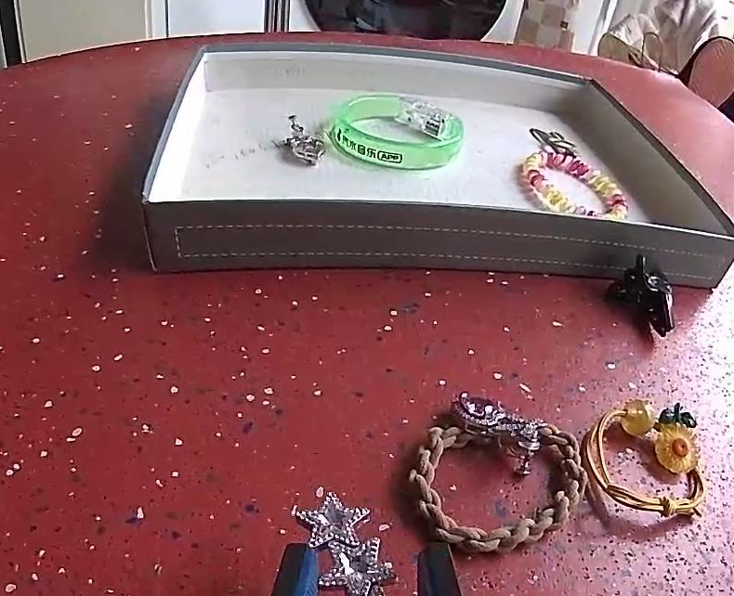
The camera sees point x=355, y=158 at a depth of thirty-one centimetres.
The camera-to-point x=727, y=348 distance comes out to twenty-four centimetres.
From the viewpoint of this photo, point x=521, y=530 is fifteen centimetres away.
